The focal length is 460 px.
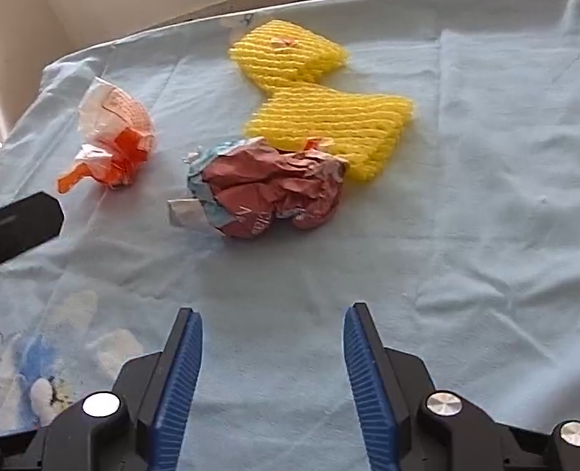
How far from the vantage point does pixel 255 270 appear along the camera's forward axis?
0.21 metres

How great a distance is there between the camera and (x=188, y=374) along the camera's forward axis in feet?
0.33

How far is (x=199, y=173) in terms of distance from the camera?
0.21 meters

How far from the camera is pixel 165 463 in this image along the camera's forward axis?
75mm

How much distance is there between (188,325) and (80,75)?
361 mm

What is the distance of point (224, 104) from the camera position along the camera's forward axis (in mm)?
295

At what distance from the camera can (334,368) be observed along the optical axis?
0.17 metres

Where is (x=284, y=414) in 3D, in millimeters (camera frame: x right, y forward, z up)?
(-2, 162, -67)

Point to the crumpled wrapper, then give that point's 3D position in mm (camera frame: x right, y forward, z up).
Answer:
[265, 195], at (-11, 201, 18)

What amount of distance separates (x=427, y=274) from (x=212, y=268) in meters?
0.10

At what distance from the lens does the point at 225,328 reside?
7.62 inches

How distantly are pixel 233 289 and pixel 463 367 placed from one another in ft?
0.34

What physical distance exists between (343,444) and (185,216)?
4.76 inches

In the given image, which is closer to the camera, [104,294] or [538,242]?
[538,242]

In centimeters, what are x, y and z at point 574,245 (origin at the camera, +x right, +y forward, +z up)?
(11.9, 16.5, -0.6)

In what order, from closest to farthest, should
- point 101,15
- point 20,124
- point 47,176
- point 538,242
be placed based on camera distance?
1. point 538,242
2. point 47,176
3. point 20,124
4. point 101,15

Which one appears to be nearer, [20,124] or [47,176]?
[47,176]

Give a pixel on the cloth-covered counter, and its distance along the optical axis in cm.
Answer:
(529, 231), 17.7 cm

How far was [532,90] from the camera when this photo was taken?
0.22m
